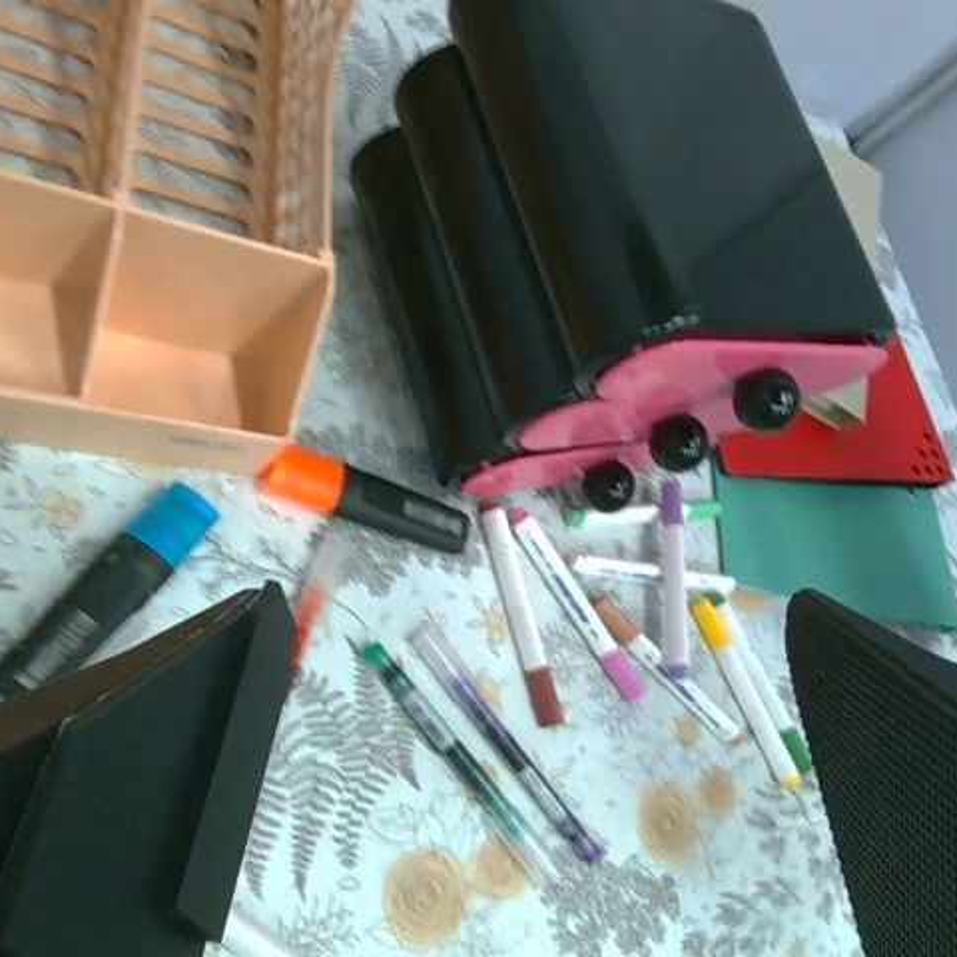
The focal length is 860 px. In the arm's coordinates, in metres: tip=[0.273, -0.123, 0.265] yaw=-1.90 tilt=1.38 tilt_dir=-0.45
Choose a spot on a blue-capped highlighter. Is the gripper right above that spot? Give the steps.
Blue-capped highlighter: pixel (104, 589)
Spot straight below the gripper: (185, 777)
Offset right in the picture ≈ -0.046 m
Offset up in the picture ≈ 0.064 m
Picture right, in the arm's axes = (cos(yaw), sin(yaw)) = (cos(-1.90), sin(-1.90)) = (-0.323, -0.946)
Picture up, in the arm's axes = (-sin(yaw), cos(yaw)) = (0.946, -0.323)
Move = offset right × picture right + offset up × picture up = -0.046 × (-0.323, -0.946) + 0.064 × (0.946, -0.323) = (0.075, 0.023) m
Target = tip + move = (0.273, -0.123) + (0.075, 0.023) = (0.348, -0.100) m
Distance to move = √(0.075² + 0.023²) = 0.078 m
Lined up (within 0.02 m)? 0.078 ≥ 0.02, so no
